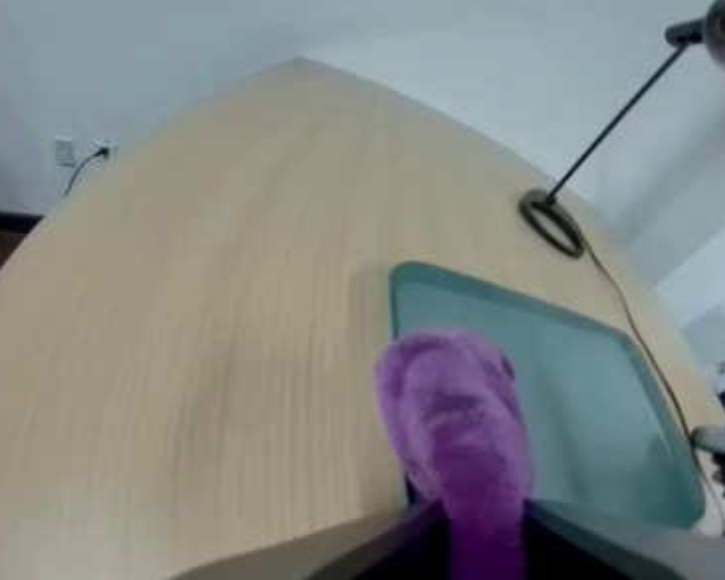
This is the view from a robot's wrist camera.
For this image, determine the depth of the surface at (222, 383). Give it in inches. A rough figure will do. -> Around 6 in.
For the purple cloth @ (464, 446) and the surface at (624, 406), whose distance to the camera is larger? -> The surface at (624, 406).
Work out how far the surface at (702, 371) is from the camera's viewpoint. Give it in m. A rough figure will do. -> Around 0.36 m.
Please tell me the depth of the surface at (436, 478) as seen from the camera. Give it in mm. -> Around 85 mm.
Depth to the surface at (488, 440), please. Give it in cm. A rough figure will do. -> Around 8 cm.
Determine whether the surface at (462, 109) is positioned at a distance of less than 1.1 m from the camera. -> Yes.
